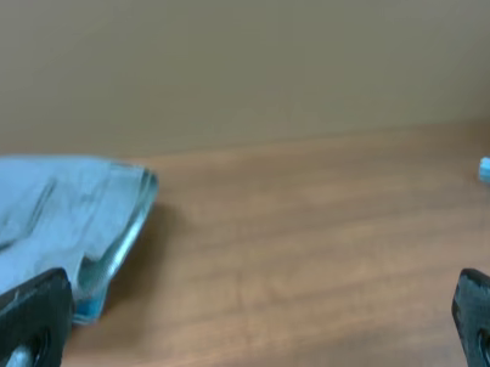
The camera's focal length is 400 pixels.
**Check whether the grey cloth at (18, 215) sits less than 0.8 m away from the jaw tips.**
yes

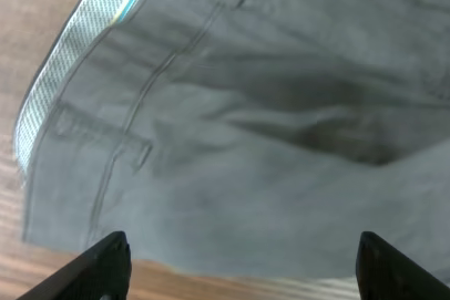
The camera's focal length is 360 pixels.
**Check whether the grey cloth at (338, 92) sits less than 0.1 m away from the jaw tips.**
no

